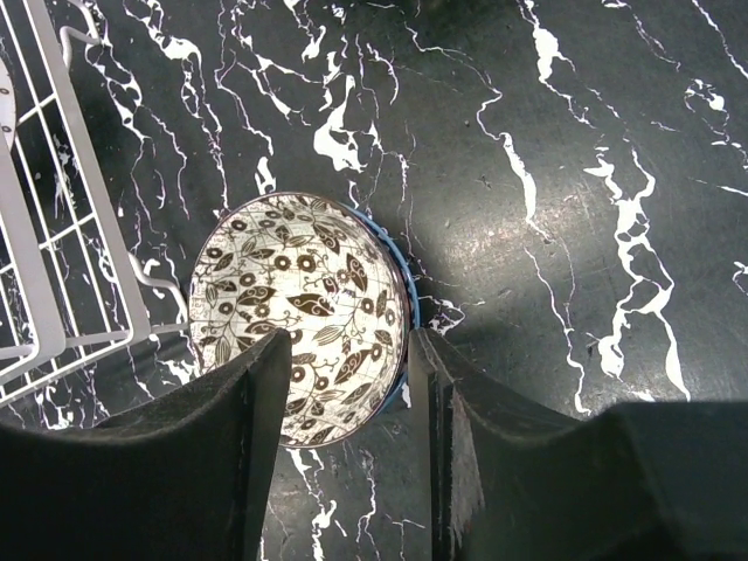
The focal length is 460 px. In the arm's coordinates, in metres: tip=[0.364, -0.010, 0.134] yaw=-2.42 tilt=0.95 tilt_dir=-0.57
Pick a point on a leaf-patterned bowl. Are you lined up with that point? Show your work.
Leaf-patterned bowl: pixel (292, 263)
Spot straight below the gripper: (400, 325)
Gap right in the picture ≈ -0.069 m
Gap up in the picture ≈ 0.030 m
Picture right, in the arm's axes = (cos(yaw), sin(yaw)) = (cos(-2.42), sin(-2.42)) = (-0.751, -0.661)
Picture up, in the arm's axes = (-sin(yaw), cos(yaw)) = (0.661, -0.751)
Move = gap right * picture right + gap up * picture up = -0.069 * (-0.751, -0.661) + 0.030 * (0.661, -0.751) = (0.072, 0.023) m
New position = tip + move = (0.364, -0.010) + (0.072, 0.023) = (0.436, 0.013) m
Length of the move = sqrt(0.072^2 + 0.023^2) = 0.076 m
Lined up (within 0.02 m)? 0.076 >= 0.02, so no
